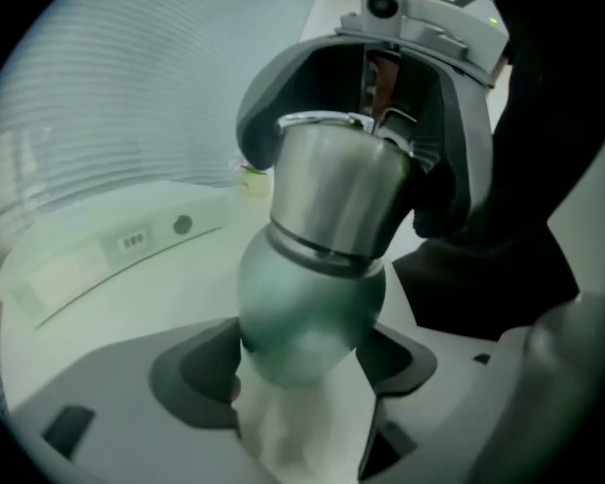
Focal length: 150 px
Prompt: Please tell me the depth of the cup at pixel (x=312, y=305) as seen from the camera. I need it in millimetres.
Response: I'd say 44 millimeters.

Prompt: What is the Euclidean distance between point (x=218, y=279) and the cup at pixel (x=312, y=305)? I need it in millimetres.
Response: Approximately 145 millimeters.

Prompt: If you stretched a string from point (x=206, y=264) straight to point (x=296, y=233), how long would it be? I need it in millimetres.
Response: Somewhere around 169 millimeters.

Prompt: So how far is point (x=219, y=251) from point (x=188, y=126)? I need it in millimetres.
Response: roughly 440 millimeters

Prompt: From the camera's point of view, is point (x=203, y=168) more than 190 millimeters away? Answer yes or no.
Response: Yes

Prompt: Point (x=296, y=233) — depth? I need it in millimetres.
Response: Approximately 47 millimeters.

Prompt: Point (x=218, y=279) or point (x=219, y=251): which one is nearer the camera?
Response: Point (x=218, y=279).

